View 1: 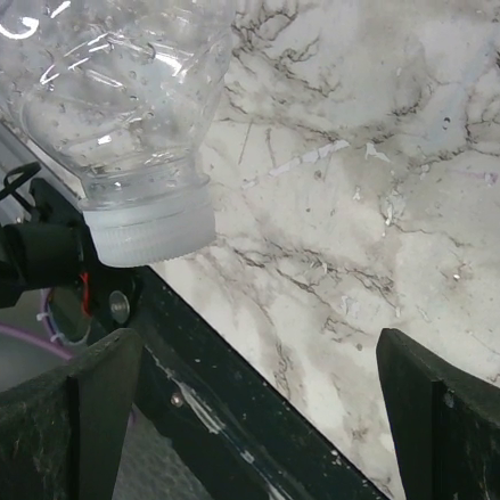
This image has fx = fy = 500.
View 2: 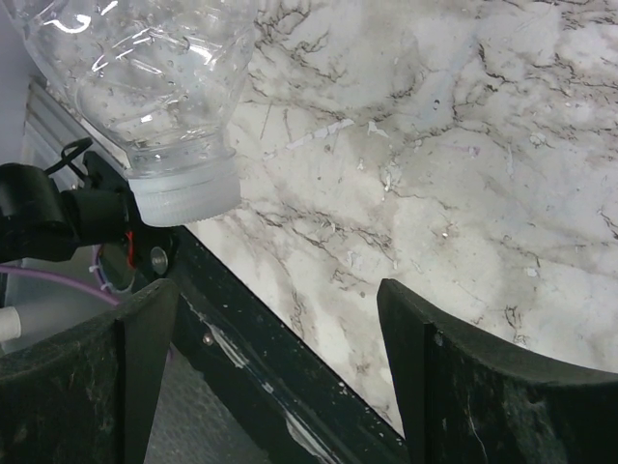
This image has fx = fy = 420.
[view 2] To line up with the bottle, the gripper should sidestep left.
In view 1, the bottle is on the left.
